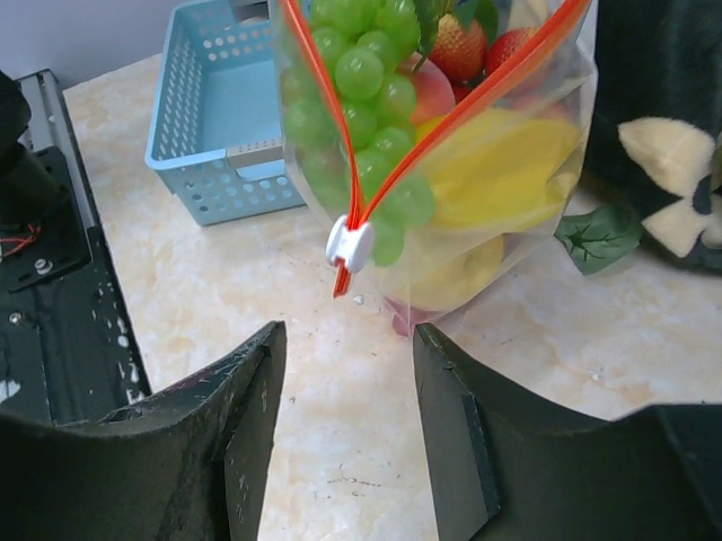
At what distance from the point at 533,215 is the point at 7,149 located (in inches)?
16.58

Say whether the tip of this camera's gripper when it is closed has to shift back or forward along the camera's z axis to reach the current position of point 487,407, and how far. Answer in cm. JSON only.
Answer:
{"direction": "back", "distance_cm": 7.1}

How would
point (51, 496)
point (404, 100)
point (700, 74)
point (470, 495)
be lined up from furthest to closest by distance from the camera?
point (700, 74) > point (404, 100) > point (470, 495) > point (51, 496)

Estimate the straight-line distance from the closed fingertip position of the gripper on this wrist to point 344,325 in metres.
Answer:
0.184

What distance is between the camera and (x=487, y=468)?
6.9cm

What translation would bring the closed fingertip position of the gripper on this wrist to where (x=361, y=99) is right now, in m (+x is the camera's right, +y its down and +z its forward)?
(0.004, -0.086, 0.018)

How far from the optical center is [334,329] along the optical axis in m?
0.331

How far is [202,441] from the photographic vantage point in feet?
0.221

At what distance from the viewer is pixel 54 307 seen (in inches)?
14.47

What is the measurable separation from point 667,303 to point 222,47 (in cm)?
53.8

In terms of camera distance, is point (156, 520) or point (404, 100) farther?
point (404, 100)

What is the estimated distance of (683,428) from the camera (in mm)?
34

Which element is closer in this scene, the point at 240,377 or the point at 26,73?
the point at 240,377

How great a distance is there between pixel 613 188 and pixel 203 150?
39.0cm

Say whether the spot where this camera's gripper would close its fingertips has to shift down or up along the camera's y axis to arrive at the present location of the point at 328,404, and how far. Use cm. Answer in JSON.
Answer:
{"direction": "down", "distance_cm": 6.7}

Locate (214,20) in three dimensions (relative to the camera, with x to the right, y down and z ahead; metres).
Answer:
(-0.171, -0.297, 0.513)

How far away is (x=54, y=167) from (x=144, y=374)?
0.294 m

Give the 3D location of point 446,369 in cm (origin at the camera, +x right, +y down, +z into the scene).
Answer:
(2.0, 2.2, 10.2)

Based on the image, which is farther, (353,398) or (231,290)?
(231,290)

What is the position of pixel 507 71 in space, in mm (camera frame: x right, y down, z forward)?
(42, -59, 127)

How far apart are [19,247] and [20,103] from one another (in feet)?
0.414

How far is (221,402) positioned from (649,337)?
12.29 inches

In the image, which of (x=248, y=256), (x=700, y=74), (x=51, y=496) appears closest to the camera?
(x=51, y=496)

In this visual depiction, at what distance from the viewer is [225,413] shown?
0.081 meters

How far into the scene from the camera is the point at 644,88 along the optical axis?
29.9 centimetres

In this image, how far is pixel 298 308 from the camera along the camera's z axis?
345 millimetres

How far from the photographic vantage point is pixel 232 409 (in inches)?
3.33
